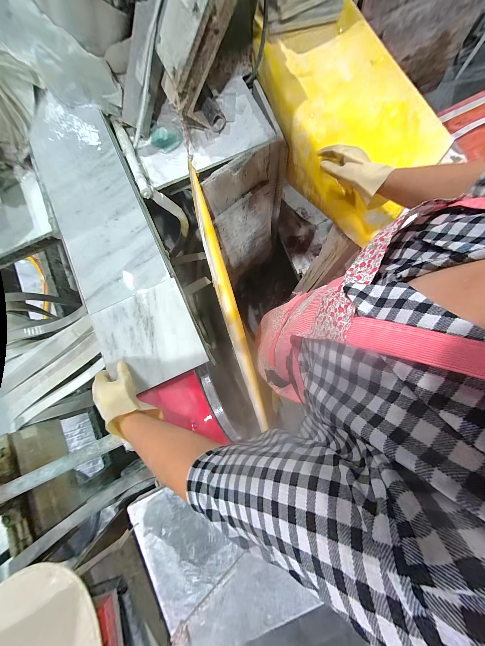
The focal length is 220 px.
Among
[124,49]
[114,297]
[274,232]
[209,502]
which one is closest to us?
[209,502]

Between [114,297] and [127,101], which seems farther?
[127,101]

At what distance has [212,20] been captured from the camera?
42.1 cm

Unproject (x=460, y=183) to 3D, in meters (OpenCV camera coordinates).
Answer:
(0.332, -0.212, 0.328)

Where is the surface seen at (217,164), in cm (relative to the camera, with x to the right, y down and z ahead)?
(-7.5, -46.7, 63.6)

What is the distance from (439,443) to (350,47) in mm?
987

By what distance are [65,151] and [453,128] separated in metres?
1.91

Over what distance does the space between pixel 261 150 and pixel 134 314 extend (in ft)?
1.95

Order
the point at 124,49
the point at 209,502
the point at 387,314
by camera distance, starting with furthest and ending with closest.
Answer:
the point at 124,49 → the point at 209,502 → the point at 387,314

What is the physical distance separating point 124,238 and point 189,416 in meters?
0.44

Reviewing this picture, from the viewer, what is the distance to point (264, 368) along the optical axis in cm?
51.2

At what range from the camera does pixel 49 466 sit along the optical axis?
576 millimetres

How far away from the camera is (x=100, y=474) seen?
919 mm

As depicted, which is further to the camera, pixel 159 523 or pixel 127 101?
pixel 127 101

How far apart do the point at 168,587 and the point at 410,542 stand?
64.9 centimetres

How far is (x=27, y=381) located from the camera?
0.73 meters

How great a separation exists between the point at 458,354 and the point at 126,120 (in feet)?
2.99

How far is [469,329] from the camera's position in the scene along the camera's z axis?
121 millimetres

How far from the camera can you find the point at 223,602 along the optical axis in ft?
1.52

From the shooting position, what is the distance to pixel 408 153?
540mm

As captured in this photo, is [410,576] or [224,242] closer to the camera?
[410,576]

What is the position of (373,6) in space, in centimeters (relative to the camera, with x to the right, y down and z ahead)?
(61.8, -149.6, 101.8)

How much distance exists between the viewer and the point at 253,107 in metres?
0.68
